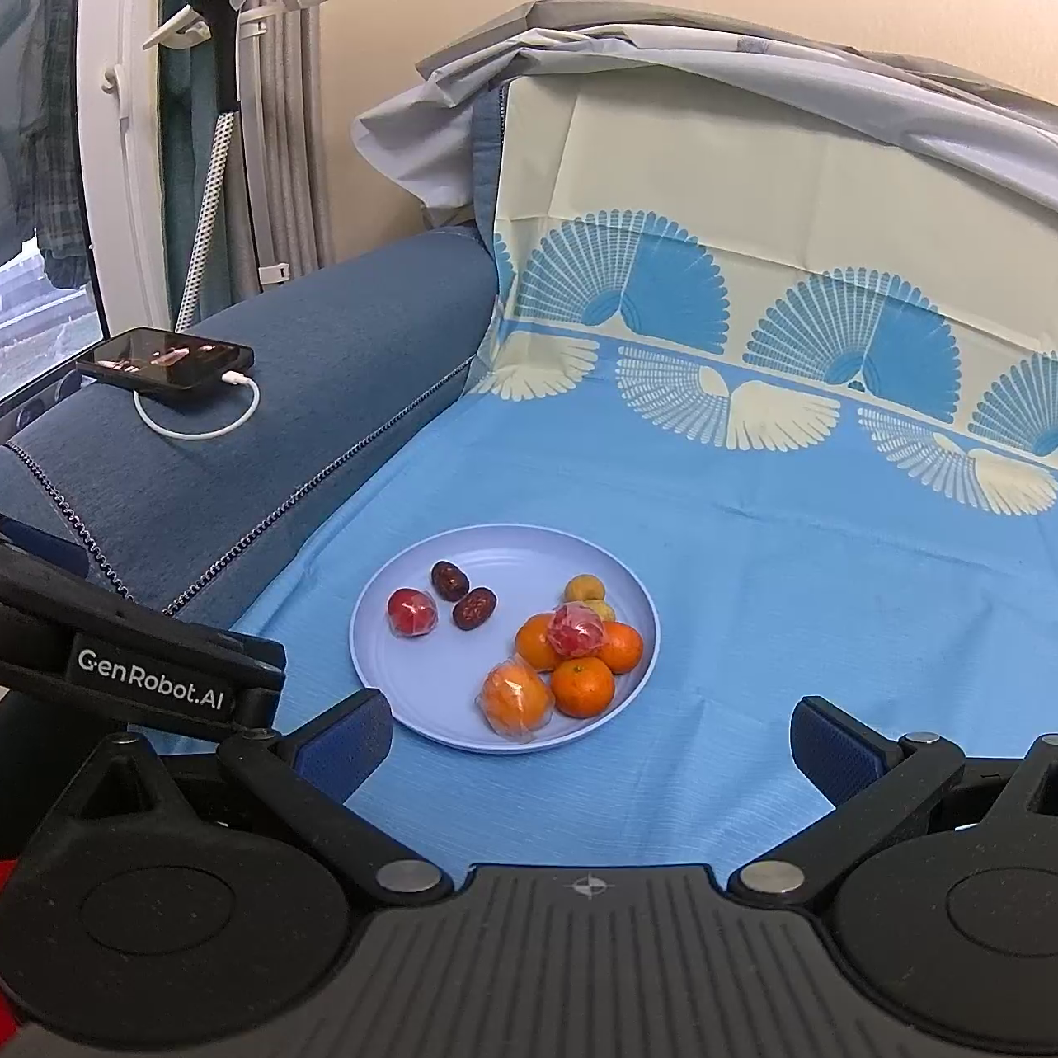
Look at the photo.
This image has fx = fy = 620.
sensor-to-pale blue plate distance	0.377 m.
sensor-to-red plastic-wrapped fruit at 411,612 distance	0.391 m.
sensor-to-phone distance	0.357 m.
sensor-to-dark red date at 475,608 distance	0.410 m.
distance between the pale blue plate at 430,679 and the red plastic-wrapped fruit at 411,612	0.046 m.
